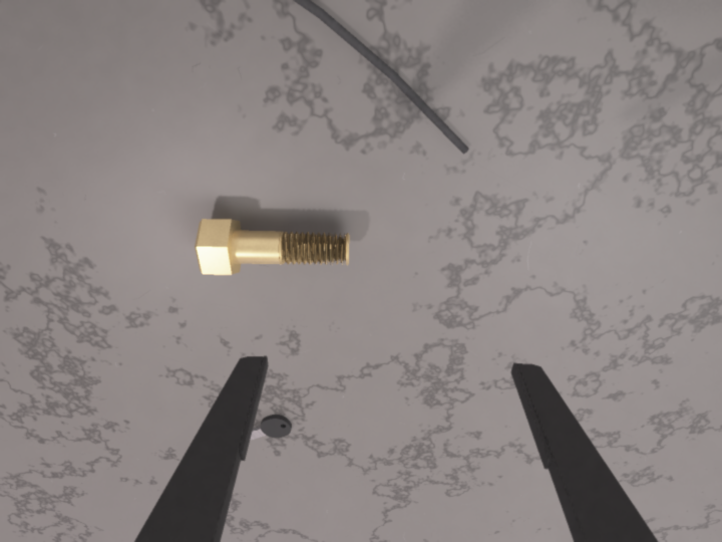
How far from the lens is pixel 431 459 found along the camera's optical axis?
0.324m

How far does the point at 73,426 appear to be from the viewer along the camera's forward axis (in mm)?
303

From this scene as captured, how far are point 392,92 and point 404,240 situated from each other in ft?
0.231

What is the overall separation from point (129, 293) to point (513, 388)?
0.234 m

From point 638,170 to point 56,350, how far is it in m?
0.326

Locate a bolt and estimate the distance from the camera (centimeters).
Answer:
(262, 247), 20.1 centimeters

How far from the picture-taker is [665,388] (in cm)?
28.2

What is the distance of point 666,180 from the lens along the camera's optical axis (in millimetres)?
204

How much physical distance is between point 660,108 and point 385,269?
0.454 ft

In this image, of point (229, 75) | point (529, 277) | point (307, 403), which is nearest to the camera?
point (229, 75)

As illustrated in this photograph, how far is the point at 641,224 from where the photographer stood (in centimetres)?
21.6

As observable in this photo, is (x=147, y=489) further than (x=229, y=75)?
Yes

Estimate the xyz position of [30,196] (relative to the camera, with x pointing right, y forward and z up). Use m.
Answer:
(-0.155, 0.208, 0.035)

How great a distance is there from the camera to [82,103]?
0.607 feet

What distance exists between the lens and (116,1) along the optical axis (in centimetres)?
16.5

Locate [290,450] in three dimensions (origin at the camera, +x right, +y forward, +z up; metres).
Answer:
(-0.051, 0.318, -0.128)

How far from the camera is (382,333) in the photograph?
25.6cm

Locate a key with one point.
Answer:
(273, 427)

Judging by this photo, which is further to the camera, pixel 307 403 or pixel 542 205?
pixel 307 403
